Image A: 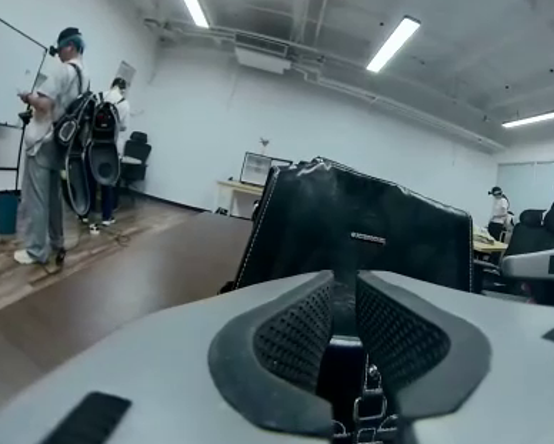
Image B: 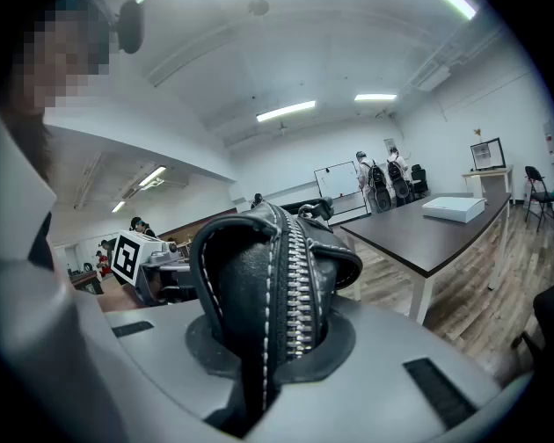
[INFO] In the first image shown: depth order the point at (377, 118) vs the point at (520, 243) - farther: The point at (377, 118)
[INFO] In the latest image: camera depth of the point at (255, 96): 2.2 m
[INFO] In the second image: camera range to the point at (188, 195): 4.1 m
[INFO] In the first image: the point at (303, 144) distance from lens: 3.9 m
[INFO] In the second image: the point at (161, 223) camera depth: 4.3 m
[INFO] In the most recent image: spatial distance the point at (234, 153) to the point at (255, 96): 1.9 m
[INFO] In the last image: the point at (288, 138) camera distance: 3.6 m
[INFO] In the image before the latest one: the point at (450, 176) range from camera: 3.9 m
